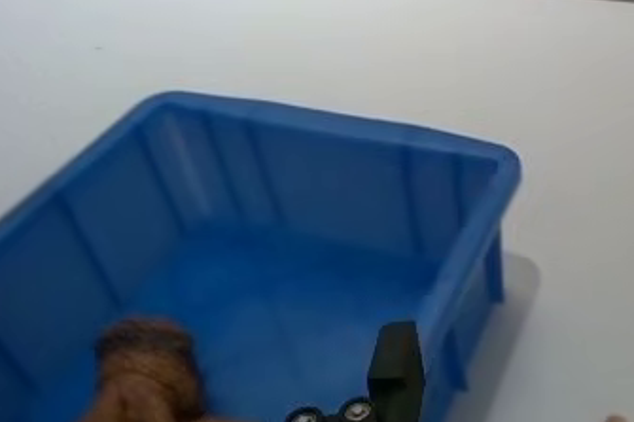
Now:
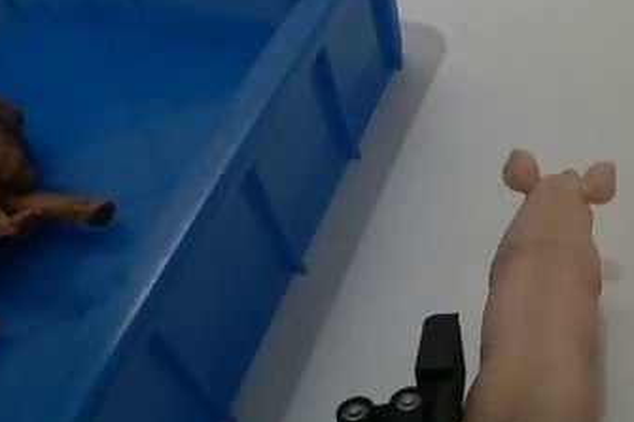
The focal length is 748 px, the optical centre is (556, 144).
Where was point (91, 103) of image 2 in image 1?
[243, 323]
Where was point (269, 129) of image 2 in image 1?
hidden
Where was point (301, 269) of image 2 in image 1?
out of view
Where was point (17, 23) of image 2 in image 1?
[186, 243]
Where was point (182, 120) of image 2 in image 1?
[318, 343]
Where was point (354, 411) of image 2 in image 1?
on the gripper
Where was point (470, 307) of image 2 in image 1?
out of view
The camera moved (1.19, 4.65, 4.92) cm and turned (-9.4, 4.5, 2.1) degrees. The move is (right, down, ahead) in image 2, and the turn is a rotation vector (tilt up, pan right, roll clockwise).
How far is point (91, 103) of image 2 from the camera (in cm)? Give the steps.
Same point in image 1: (243, 323)
Lens distortion: small
With the camera's turn undone = (243, 323) rotated by (9.4, -4.5, -2.1) degrees = (186, 214)
Parallax in y = 214 - 103 = 111 px
Pixels from centre = 214 - 144 = 70 px
Depth = (focal length × move down - pixels from centre × move ahead) / parallax = (748 × 4.65 - 70 × 4.92) / 111 = (3478.2 - 344.4) / 111 = 3133.8 / 111 = 28.2 cm
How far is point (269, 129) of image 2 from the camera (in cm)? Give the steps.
Same point in image 1: hidden, so can't triangulate
Depth ≈ 19.1 cm
